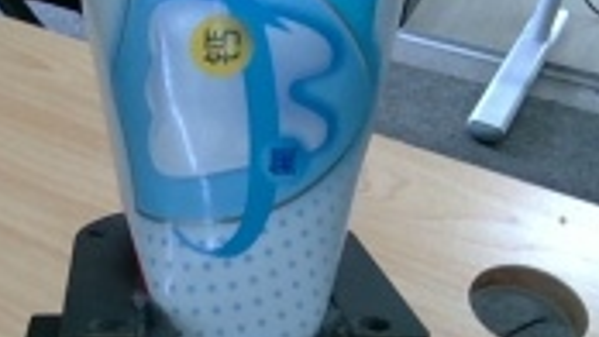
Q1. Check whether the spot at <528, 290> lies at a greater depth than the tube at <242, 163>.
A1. yes

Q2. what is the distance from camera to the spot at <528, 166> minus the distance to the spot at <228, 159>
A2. The spot at <528, 166> is farther by 1387 millimetres.

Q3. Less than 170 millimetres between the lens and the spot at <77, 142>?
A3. no

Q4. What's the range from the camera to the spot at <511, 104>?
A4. It's roughly 1508 millimetres from the lens.

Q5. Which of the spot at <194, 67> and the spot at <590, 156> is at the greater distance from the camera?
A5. The spot at <590, 156> is more distant.

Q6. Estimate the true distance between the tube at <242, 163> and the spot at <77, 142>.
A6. Roughly 372 millimetres.

